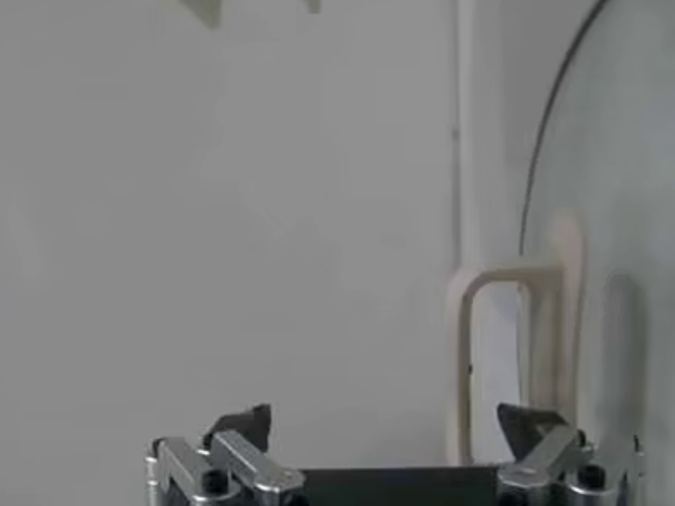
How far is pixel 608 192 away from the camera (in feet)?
0.774

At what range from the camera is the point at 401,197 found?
1.998 ft

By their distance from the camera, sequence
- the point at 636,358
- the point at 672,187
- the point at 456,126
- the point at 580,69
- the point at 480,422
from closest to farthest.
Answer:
the point at 672,187
the point at 636,358
the point at 580,69
the point at 480,422
the point at 456,126

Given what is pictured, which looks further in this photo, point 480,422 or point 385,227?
point 385,227

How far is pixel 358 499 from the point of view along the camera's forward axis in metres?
0.159

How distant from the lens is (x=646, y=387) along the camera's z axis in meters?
0.207

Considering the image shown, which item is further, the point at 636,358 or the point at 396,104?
the point at 396,104

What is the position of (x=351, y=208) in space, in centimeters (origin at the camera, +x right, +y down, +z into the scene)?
(1.5, -4.7, 61.2)

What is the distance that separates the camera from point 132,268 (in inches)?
24.77

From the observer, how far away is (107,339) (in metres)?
0.637

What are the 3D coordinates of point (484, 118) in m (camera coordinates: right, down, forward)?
(0.122, -0.111, 0.472)

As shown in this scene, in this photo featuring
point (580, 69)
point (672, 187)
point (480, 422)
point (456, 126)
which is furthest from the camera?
point (456, 126)

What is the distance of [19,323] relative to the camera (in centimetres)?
64.0

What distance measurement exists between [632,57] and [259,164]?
0.445m

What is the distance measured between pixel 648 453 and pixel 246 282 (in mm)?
473

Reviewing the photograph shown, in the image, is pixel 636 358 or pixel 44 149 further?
pixel 44 149

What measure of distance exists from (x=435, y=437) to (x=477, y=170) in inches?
11.94

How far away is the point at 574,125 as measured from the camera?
27.1 cm

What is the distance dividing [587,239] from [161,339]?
1.635 ft

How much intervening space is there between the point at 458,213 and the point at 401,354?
0.166 m

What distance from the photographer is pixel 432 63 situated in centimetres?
59.7

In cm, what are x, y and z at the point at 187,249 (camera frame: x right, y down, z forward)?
(-16.3, -0.3, 62.5)

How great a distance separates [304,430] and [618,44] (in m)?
0.517
